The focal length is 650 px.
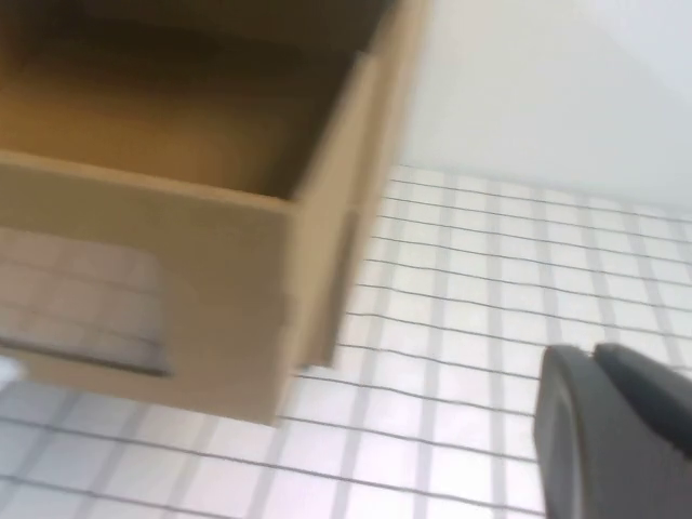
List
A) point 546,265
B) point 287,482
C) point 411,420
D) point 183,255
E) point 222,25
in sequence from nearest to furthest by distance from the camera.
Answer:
point 183,255
point 287,482
point 411,420
point 222,25
point 546,265

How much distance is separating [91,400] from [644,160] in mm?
581

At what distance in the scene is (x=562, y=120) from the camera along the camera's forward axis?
2.240ft

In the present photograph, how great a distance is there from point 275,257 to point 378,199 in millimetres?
364

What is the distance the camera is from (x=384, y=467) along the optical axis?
41.3cm

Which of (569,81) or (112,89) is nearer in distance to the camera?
(112,89)

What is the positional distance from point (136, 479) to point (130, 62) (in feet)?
0.986

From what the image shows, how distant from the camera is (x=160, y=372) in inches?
10.41

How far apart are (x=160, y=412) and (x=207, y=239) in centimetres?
26.7

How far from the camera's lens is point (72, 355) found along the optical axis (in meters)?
0.267

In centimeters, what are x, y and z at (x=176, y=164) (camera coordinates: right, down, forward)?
(-10.1, -6.4, 41.1)

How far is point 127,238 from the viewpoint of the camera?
21.0 centimetres

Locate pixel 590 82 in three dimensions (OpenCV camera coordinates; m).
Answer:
(0.251, -0.183, 0.653)

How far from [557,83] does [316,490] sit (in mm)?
475

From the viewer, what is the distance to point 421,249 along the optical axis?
2.024ft

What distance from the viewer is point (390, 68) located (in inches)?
14.02

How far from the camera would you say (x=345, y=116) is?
23.8cm

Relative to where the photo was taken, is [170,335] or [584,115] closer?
[170,335]

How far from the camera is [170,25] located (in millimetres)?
529

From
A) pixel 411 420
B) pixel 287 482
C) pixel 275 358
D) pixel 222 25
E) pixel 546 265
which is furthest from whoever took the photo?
pixel 546 265

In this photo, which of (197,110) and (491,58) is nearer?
(197,110)

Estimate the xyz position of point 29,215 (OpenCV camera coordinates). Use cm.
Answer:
(-9.8, -1.6, 21.1)

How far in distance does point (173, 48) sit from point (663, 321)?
457 millimetres
